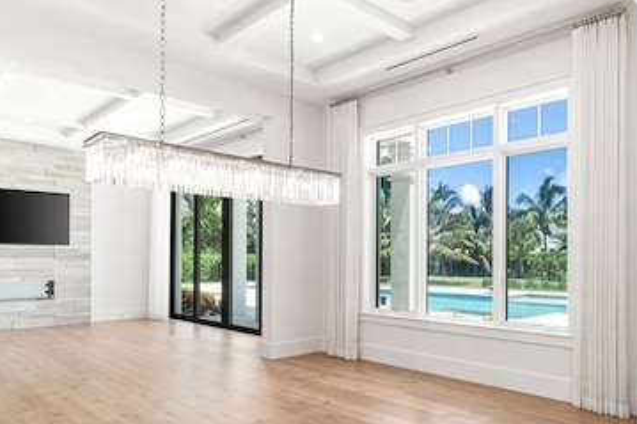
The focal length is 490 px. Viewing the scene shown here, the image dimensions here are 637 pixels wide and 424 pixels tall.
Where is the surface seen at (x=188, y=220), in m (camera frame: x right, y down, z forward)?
(-2.37, 0.22, 9.84)

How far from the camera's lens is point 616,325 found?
335cm

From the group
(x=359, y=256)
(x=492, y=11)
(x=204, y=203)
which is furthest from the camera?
(x=204, y=203)

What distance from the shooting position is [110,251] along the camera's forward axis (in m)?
9.97

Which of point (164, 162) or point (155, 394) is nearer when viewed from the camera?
point (164, 162)

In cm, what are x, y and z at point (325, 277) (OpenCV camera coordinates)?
(13, 85, 619)

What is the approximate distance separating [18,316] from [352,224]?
6.36 meters

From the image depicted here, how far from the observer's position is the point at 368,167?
590 cm

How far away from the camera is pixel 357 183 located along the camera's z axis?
5.83m

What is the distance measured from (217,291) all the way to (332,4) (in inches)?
237

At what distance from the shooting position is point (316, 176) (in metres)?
4.04

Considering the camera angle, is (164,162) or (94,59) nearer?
(164,162)

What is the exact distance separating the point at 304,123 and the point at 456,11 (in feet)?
8.49

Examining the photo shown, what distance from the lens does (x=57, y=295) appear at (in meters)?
9.29

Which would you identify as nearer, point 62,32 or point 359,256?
point 62,32

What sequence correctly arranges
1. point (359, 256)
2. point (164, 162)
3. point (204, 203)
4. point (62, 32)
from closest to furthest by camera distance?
point (164, 162) < point (62, 32) < point (359, 256) < point (204, 203)

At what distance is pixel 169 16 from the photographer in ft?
15.1

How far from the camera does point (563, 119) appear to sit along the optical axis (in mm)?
4121

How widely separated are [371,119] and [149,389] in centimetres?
367

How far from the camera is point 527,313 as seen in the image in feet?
13.8

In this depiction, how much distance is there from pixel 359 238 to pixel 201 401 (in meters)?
2.60

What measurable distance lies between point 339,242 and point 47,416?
3.33 m

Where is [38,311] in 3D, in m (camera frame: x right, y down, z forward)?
(-4.70, 1.76, 9.08)
